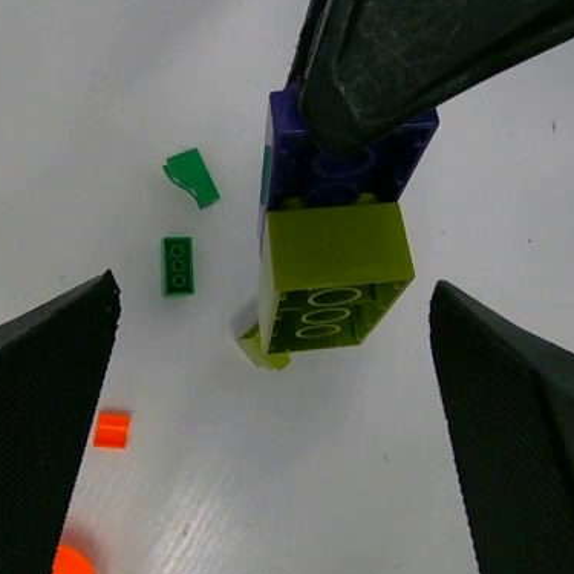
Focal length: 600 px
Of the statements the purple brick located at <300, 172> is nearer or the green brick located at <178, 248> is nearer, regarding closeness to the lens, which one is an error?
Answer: the green brick is nearer
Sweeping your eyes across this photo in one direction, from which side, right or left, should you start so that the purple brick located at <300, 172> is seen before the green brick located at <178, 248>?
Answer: right
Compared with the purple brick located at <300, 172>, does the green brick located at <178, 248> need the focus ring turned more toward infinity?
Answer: yes
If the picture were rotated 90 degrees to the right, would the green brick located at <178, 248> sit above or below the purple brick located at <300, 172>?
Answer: above
